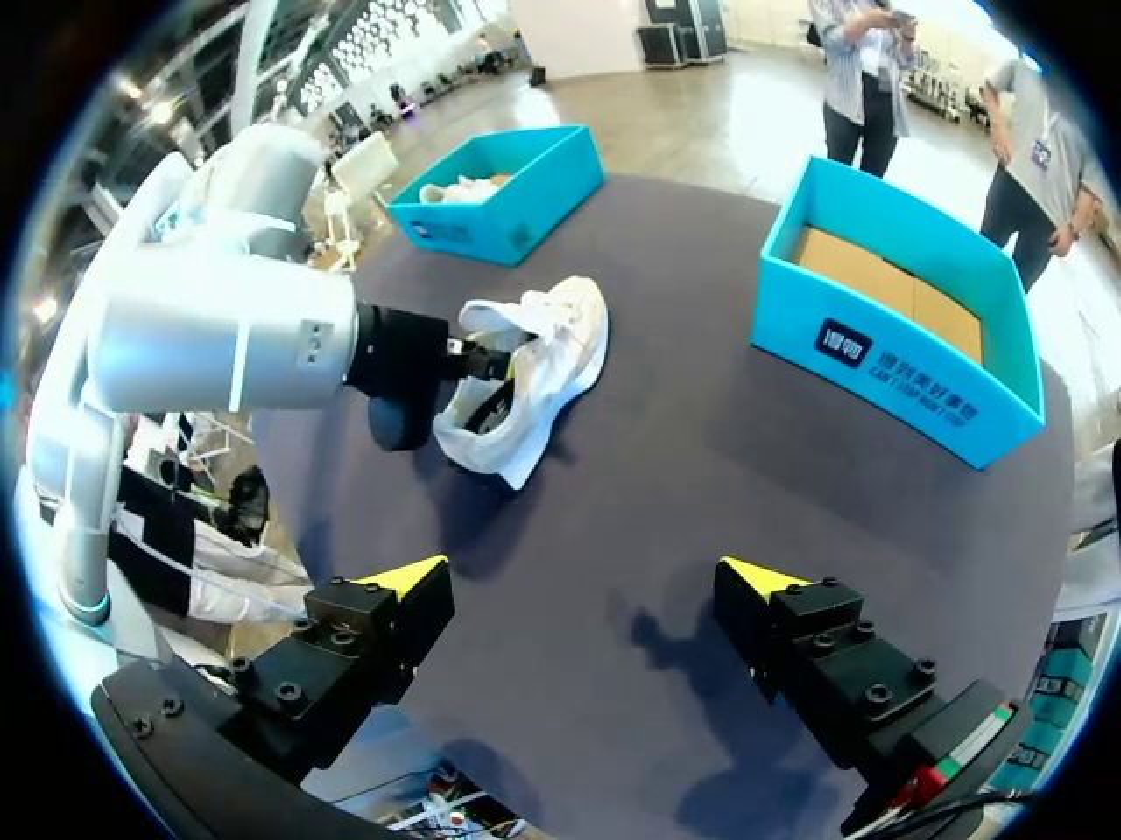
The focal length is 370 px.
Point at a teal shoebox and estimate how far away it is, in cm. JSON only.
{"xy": [818, 324], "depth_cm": 30.9}
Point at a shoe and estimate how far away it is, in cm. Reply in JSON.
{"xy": [500, 445], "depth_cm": 36.3}
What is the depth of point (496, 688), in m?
0.330
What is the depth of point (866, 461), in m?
0.320
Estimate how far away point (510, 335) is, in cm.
38.4
